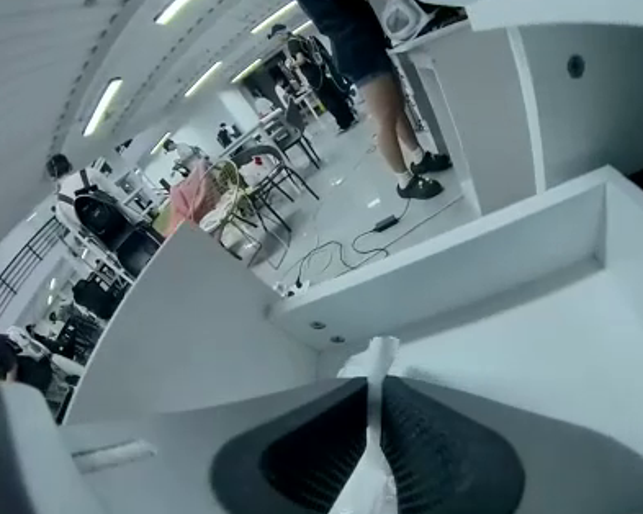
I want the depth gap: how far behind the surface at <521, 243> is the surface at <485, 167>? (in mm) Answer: 511 mm
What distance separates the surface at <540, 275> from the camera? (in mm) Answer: 139 mm
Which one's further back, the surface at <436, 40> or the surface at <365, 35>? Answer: the surface at <365, 35>
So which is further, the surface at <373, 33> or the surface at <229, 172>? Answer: the surface at <229, 172>
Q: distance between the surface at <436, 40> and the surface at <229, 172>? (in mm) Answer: 1583 mm
